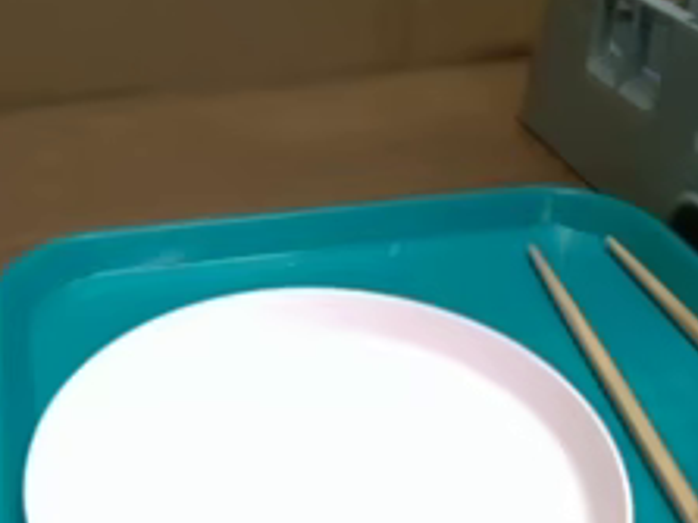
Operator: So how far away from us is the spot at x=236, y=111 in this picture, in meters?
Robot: 0.600 m
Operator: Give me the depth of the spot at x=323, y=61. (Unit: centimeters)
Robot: 64.5 cm
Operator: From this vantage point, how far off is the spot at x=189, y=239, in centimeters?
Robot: 44.8 cm
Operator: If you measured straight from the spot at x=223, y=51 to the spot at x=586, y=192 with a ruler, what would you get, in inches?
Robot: 9.7 in
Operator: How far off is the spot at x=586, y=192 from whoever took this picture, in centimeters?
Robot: 49.5 cm
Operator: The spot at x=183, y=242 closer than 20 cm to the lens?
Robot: no
